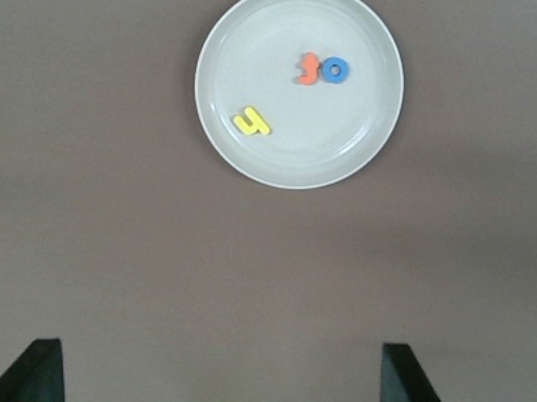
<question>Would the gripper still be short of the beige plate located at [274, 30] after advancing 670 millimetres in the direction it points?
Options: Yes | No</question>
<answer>No</answer>
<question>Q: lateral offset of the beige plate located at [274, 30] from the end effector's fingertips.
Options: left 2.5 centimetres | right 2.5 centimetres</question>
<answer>right 2.5 centimetres</answer>
